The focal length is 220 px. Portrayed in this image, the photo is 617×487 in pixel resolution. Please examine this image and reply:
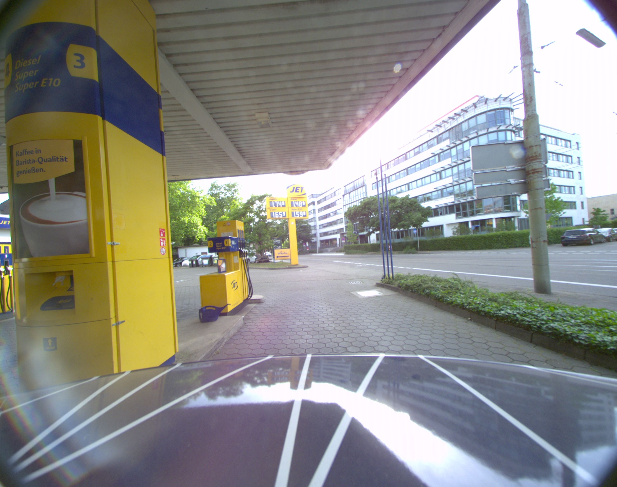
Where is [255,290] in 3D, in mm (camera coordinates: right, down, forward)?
(-2442, 1990, 9698)

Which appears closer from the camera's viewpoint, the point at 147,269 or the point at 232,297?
the point at 147,269

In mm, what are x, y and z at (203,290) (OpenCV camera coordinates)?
(-2244, 941, 4588)

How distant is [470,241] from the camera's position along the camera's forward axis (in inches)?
1023

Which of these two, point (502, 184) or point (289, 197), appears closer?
point (502, 184)

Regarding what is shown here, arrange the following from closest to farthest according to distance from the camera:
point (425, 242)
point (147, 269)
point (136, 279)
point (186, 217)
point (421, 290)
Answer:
point (136, 279) < point (147, 269) < point (421, 290) < point (425, 242) < point (186, 217)

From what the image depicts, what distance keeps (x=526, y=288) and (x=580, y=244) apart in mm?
25027

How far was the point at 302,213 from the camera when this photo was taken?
2124 cm

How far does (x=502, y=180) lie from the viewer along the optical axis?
6.20 m

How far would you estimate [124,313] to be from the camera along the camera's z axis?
2.10m

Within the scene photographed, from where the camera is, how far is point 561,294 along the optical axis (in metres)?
6.68

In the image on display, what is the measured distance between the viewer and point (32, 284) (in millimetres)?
1728

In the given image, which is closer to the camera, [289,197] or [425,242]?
[289,197]

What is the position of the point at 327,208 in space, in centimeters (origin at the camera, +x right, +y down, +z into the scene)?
(622, -1308, 7670)

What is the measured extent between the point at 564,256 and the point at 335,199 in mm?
58952

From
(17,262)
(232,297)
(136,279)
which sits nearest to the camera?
(17,262)

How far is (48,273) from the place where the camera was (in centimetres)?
176

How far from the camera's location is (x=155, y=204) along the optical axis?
2.63 metres

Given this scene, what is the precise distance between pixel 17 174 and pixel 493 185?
8.95m

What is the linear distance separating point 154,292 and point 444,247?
33172 millimetres

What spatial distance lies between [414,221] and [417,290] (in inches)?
1001

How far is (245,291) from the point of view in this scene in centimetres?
597

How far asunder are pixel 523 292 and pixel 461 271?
5569mm
